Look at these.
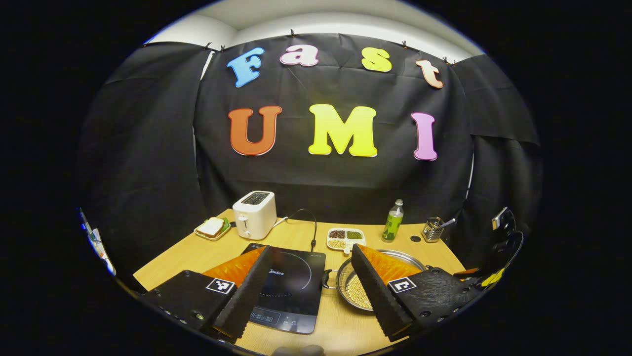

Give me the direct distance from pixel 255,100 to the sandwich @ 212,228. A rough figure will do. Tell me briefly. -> Somewhere around 78 cm.
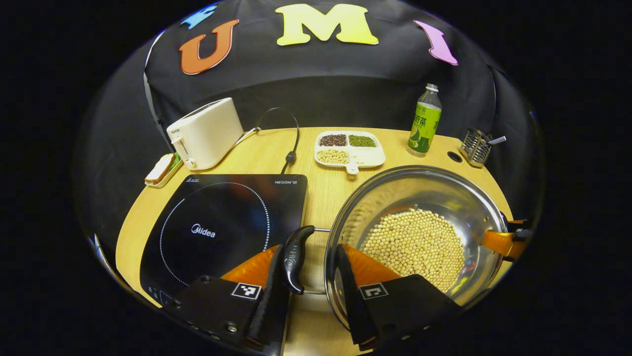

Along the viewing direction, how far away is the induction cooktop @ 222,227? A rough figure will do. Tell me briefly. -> Close to 17 cm.
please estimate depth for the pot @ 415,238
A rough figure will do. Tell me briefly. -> Maybe 18 cm.
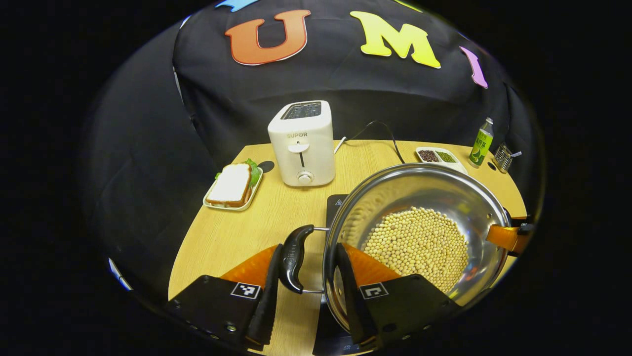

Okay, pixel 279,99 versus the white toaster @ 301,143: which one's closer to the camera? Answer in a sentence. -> That's the white toaster @ 301,143.
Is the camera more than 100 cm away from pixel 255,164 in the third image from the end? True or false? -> false
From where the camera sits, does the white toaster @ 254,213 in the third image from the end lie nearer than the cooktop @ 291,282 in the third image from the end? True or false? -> false
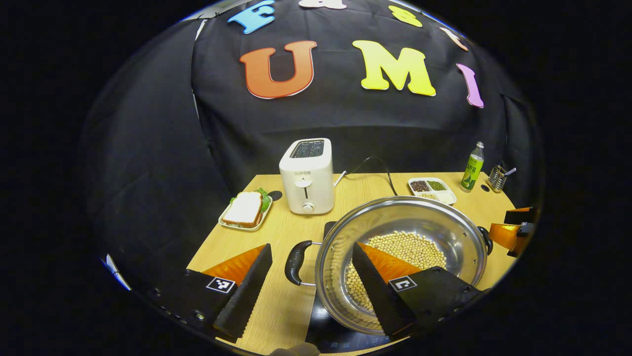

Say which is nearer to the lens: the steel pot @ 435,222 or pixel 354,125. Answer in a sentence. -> The steel pot @ 435,222 is closest.
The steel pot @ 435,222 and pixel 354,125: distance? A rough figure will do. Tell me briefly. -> Somewhere around 47 cm.
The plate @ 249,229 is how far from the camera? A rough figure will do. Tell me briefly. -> Roughly 35 cm from the viewpoint.
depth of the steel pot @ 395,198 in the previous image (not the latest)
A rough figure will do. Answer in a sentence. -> Its depth is about 21 cm.
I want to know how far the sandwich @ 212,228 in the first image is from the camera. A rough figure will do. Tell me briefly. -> 53 cm, roughly.
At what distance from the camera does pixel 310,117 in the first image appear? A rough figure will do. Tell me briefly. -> Approximately 75 cm.
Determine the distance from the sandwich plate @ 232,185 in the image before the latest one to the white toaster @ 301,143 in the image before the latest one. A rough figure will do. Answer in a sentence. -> My estimate is 19 cm.
